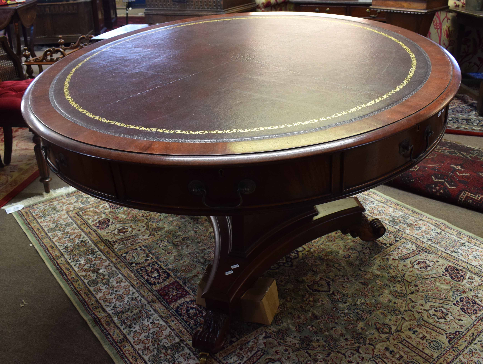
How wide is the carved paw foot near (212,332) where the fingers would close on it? ~0.09 meters
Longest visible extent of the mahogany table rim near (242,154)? ~0.99 meters
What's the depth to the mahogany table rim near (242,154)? ~1.50 meters
